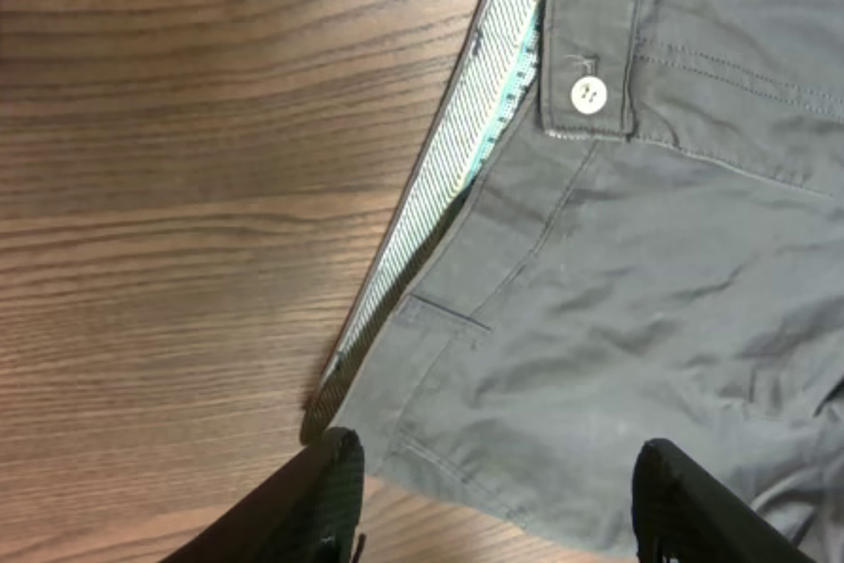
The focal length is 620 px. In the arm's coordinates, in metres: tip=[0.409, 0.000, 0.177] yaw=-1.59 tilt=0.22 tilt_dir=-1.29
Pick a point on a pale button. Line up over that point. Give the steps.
Pale button: pixel (590, 87)
Where the gripper would land: (410, 160)
Error right in the picture ≈ 0.076 m
Error up in the picture ≈ 0.029 m
Picture right, in the arm's axes = (cos(yaw), sin(yaw)) = (cos(-1.59), sin(-1.59)) = (-0.019, -1.000)
Picture up, in the arm's axes = (-sin(yaw), cos(yaw)) = (1.000, -0.019)
Move = error right · picture right + error up · picture up = 0.076 · (-0.019, -1.000) + 0.029 · (1.000, -0.019) = (0.028, -0.077) m
New position = tip + move = (0.409, 0.000) + (0.028, -0.077) = (0.437, -0.077) m
Length of the move = √(0.028² + (-0.077)²) = 0.082 m
Already lined up (within 0.02 m)? 0.082 ≥ 0.02, so no
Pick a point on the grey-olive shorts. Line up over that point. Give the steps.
Grey-olive shorts: pixel (708, 282)
Where the gripper would land: (410, 160)
Error right in the picture ≈ 0.144 m
Error up in the picture ≈ -0.067 m
Picture right, in the arm's axes = (cos(yaw), sin(yaw)) = (cos(-1.59), sin(-1.59)) = (-0.019, -1.000)
Picture up, in the arm's axes = (-sin(yaw), cos(yaw)) = (1.000, -0.019)
Move = error right · picture right + error up · picture up = 0.144 · (-0.019, -1.000) + (-0.067) · (1.000, -0.019) = (-0.070, -0.143) m
New position = tip + move = (0.409, 0.000) + (-0.070, -0.143) = (0.339, -0.143) m
Length of the move = √((-0.070)² + (-0.143)²) = 0.159 m
Already lined up (within 0.02 m)? 0.159 ≥ 0.02, so no
